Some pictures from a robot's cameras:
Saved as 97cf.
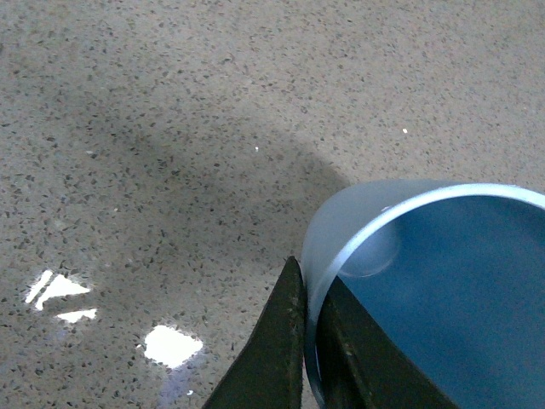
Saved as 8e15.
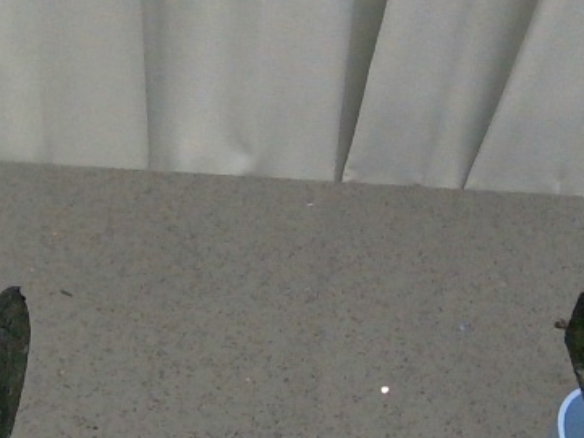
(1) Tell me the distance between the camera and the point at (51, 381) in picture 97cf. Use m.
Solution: 0.150
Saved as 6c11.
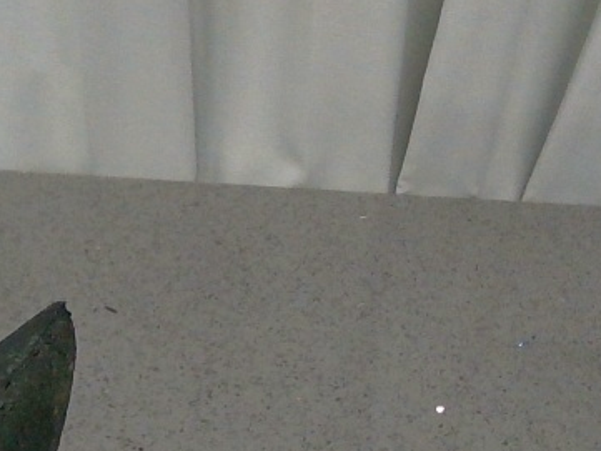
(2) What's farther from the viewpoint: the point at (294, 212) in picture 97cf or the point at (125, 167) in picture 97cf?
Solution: point at (294, 212) in picture 97cf
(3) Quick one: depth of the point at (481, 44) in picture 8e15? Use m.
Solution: 0.590
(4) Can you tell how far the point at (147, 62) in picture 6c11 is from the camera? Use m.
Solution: 0.571
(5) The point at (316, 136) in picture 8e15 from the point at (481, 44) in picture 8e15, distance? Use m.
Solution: 0.169
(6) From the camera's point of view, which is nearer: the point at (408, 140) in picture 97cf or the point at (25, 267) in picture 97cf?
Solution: point at (25, 267) in picture 97cf
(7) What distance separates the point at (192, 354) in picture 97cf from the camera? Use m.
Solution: 0.174
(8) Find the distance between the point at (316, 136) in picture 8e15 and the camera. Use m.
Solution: 0.622
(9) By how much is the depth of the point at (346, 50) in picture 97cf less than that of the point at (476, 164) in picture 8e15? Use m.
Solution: 0.427
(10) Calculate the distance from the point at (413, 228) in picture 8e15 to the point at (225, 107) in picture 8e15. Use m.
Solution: 0.208
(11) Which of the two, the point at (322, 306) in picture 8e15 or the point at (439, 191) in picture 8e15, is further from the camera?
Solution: point at (439, 191) in picture 8e15
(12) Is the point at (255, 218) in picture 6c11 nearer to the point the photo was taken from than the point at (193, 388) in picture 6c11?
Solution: No.
